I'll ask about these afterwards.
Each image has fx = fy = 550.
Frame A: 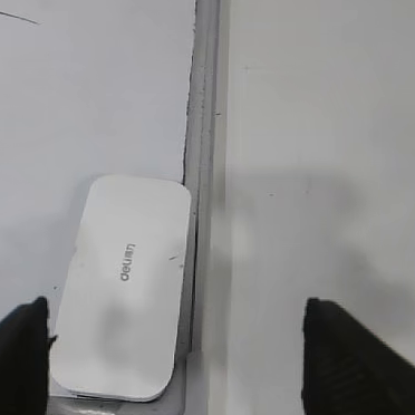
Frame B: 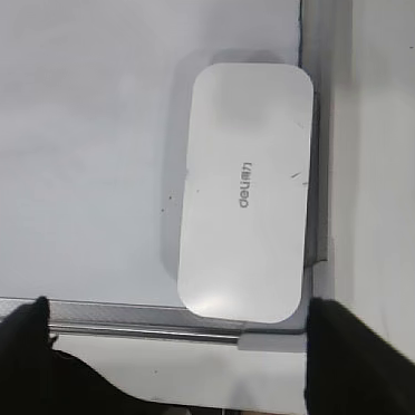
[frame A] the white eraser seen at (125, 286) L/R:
Left.
